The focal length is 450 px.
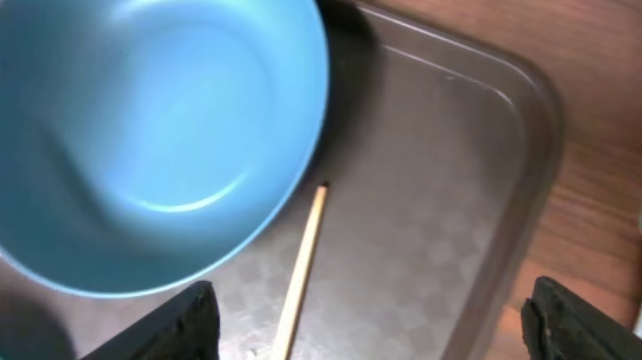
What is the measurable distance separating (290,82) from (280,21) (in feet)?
0.11

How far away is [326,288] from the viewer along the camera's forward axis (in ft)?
0.80

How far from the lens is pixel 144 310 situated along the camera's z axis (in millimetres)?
267

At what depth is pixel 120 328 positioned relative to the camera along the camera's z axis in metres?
0.27

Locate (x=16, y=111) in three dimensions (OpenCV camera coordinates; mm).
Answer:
(-174, -40, 273)

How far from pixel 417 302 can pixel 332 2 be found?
0.562 ft

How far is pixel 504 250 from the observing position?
223 millimetres

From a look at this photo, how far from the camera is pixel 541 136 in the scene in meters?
0.22

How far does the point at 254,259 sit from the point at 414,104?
0.403 feet

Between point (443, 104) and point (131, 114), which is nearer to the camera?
point (443, 104)

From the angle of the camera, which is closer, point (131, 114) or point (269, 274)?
point (269, 274)

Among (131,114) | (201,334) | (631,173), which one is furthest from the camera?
(131,114)

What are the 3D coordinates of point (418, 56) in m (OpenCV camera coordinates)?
(0.055, -0.070, 0.247)

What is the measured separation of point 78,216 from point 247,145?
0.336ft

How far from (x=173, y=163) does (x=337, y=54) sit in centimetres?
11.5

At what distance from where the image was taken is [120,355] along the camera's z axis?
6.8cm

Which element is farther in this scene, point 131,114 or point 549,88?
point 131,114

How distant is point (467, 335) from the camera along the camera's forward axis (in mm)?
223

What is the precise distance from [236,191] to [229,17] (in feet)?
0.35

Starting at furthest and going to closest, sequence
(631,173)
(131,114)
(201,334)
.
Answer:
1. (131,114)
2. (631,173)
3. (201,334)

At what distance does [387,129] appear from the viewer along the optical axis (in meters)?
0.25

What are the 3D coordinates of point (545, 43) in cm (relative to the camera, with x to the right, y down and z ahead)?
(12.4, -7.6, 23.6)

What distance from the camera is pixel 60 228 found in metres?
0.26
